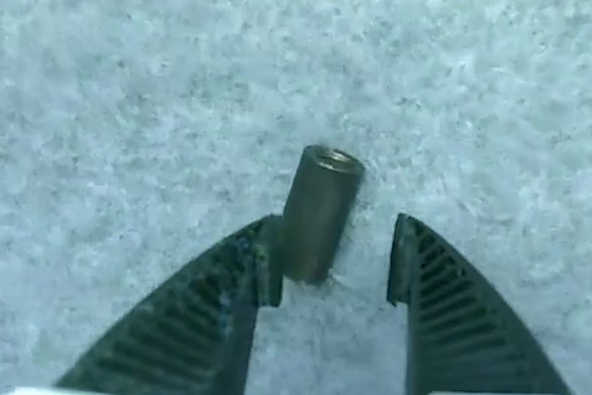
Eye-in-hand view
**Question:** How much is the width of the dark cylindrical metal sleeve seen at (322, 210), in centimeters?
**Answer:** 1.7

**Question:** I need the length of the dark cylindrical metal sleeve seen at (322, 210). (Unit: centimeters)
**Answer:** 3.7

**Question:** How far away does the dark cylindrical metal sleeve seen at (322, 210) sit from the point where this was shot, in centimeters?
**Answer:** 14.8

